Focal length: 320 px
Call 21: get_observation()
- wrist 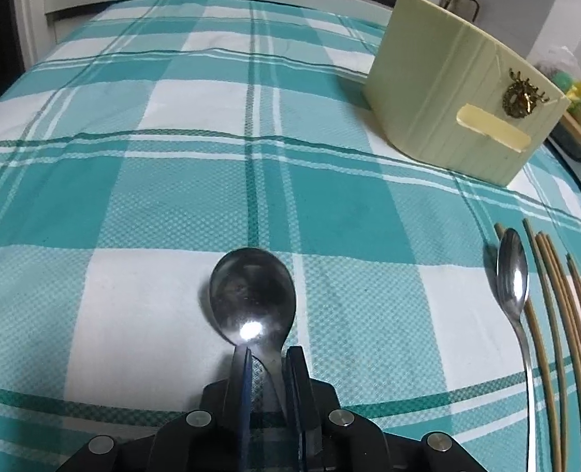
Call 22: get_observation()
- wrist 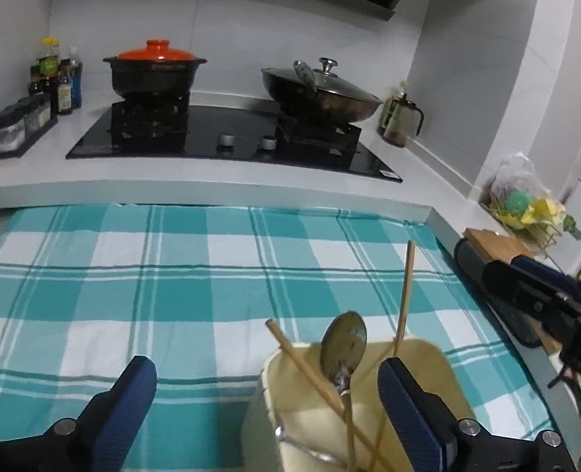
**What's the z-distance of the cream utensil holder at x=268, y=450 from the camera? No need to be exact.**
165 millimeters.

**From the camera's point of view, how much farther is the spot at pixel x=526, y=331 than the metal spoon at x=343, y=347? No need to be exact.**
212 millimeters.

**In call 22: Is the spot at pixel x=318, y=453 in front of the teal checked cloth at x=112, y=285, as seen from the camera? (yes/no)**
Yes.

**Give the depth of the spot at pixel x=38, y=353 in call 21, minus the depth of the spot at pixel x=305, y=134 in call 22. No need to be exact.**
-689 millimeters.

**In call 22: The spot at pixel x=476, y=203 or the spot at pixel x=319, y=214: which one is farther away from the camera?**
The spot at pixel x=476, y=203.

